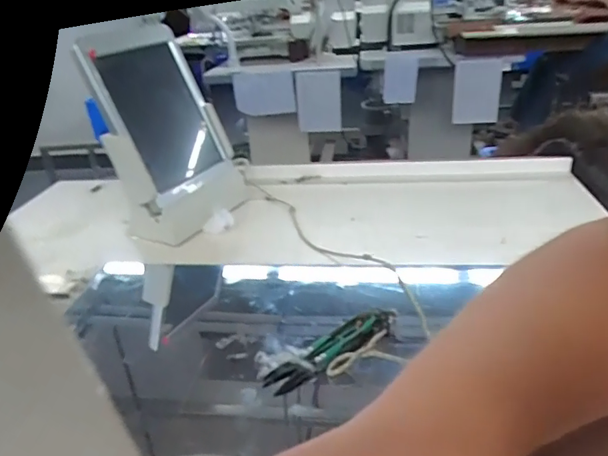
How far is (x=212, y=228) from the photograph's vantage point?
0.622 m

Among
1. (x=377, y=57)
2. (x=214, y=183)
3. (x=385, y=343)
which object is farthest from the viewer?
(x=377, y=57)

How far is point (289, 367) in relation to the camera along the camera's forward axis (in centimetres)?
37.9

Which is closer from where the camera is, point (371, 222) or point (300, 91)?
point (371, 222)

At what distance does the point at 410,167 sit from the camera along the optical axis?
746mm

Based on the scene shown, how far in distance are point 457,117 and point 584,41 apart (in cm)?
68.7

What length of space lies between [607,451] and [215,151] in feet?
1.773

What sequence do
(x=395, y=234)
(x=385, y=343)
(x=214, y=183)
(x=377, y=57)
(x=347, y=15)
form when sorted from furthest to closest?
1. (x=347, y=15)
2. (x=377, y=57)
3. (x=214, y=183)
4. (x=395, y=234)
5. (x=385, y=343)

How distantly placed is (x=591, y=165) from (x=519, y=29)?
139.4 centimetres

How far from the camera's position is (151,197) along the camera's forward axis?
1.923 feet

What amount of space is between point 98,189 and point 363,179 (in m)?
0.414

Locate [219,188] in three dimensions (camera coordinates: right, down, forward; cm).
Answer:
(-12.1, -5.7, 70.7)

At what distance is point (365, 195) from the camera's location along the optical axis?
2.369 ft

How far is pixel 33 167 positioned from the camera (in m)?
2.567

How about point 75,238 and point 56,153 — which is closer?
point 75,238

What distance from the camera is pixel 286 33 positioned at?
2770 millimetres

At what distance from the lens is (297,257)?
1.904 ft

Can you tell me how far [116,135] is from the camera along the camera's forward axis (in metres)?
0.564

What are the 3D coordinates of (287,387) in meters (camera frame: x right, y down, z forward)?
(-0.012, 0.117, 0.363)

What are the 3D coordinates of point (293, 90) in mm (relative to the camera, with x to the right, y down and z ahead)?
(-55, -683, 2451)

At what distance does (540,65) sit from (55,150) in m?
2.384

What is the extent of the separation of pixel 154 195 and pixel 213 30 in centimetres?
225.8

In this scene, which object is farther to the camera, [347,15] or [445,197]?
[347,15]
